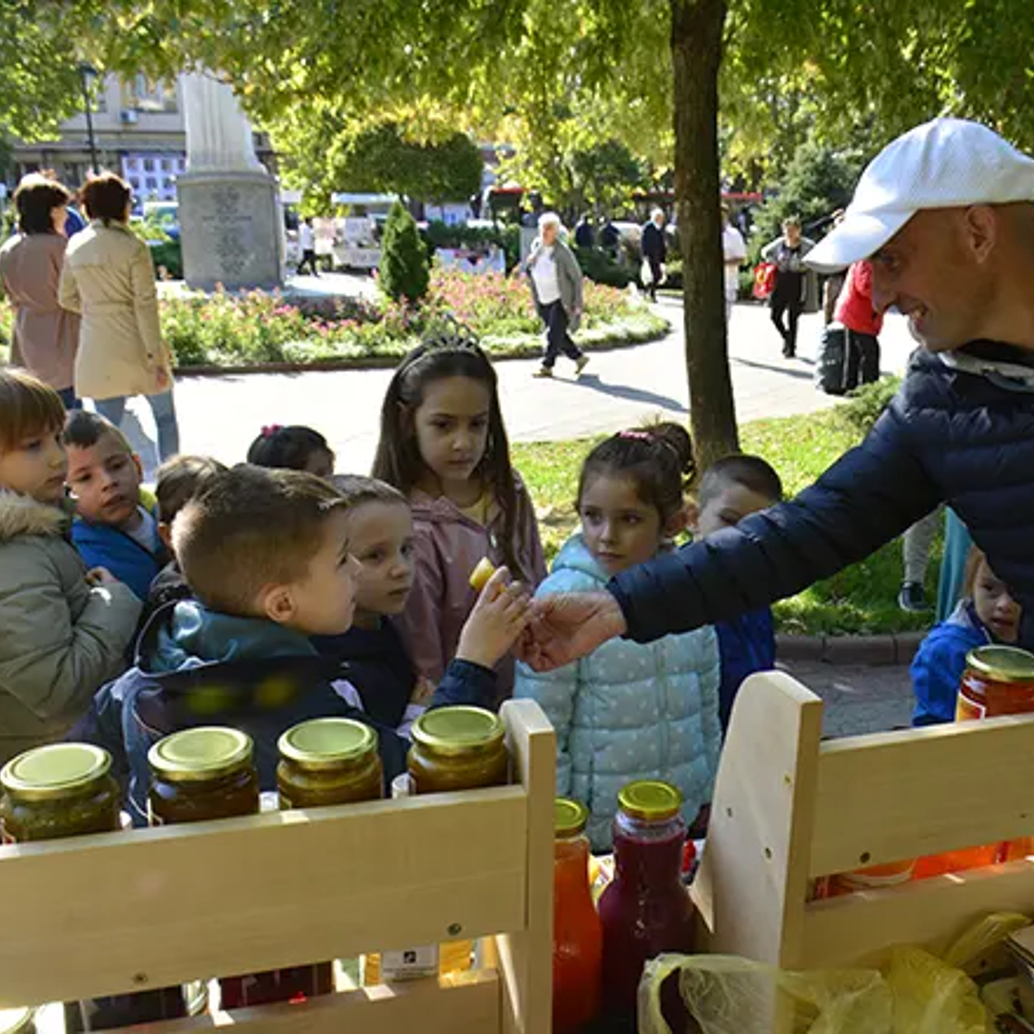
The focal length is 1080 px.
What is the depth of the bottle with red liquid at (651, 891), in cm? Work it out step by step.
Edges: (628, 784), (634, 1033)
Physical size ≈ 31.5 cm
Size in pixels = sqrt((634 - 628)^2 + (1033 - 784)^2) = 249 px
Depth = focal length * physical size / size in pixels = 1080 * 31.5 / 249 = 136.6 cm
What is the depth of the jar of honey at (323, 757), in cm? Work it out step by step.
Edges: (276, 765), (382, 764)
Physical size ≈ 10.4 cm
Size in pixels = sqrt((382 - 276)^2 + (765 - 764)^2) = 106 px
Depth = focal length * physical size / size in pixels = 1080 * 10.4 / 106 = 106.0 cm
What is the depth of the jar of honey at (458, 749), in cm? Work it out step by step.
Edges: (407, 752), (509, 752)
Physical size ≈ 10.2 cm
Size in pixels = 509 - 407 = 102 px
Depth = focal length * physical size / size in pixels = 1080 * 10.2 / 102 = 108.0 cm
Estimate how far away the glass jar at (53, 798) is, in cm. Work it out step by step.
Edges: (0, 799), (121, 799)
Physical size ≈ 11.3 cm
Size in pixels = 121 - 0 = 121 px
Depth = focal length * physical size / size in pixels = 1080 * 11.3 / 121 = 100.9 cm
